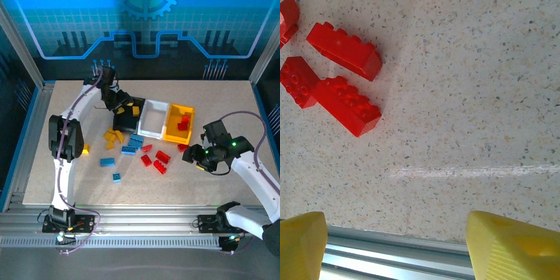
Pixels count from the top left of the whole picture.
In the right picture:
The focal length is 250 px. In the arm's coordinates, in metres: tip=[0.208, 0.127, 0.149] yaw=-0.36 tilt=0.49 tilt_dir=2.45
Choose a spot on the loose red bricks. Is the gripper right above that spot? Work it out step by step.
Loose red bricks: at (344, 50)
Going straight down, the gripper lands at: (468, 128)
Offset right in the picture ≈ -0.100 m
Offset up in the picture ≈ 0.066 m
Picture right, in the arm's axes = (cos(yaw), sin(yaw)) = (cos(-0.36), sin(-0.36)) = (0.936, -0.352)
Picture up, in the arm's axes = (-sin(yaw), cos(yaw)) = (0.352, 0.936)
Move = offset right × picture right + offset up × picture up = -0.100 × (0.936, -0.352) + 0.066 × (0.352, 0.936) = (-0.070, 0.097) m
New position = tip + move = (0.208, 0.127) + (-0.070, 0.097) = (0.138, 0.224) m
Length of the move = √((-0.070)² + 0.097²) = 0.120 m
Lined up (within 0.02 m)? 0.120 ≥ 0.02, so no
